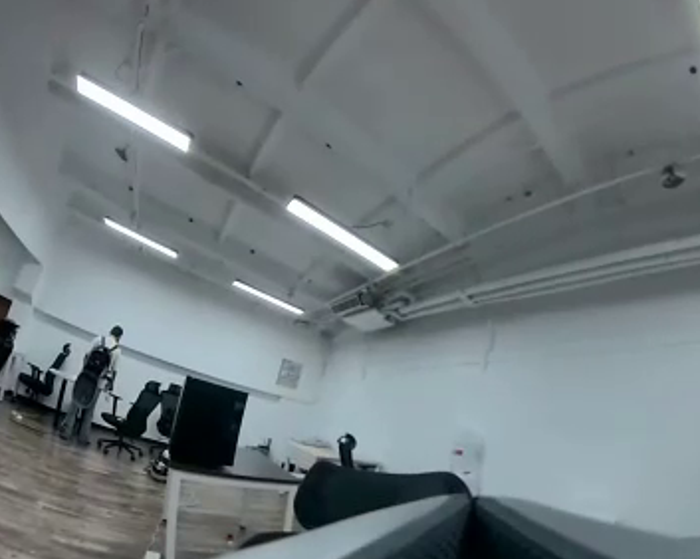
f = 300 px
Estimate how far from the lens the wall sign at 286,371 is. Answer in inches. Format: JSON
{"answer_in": 234}
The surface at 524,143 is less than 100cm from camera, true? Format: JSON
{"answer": false}
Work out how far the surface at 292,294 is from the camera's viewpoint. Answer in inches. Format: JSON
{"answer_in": 219}
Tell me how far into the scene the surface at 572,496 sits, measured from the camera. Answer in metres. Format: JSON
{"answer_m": 1.52}
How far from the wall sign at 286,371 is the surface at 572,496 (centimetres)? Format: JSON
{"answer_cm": 533}
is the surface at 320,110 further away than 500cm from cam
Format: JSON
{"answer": false}
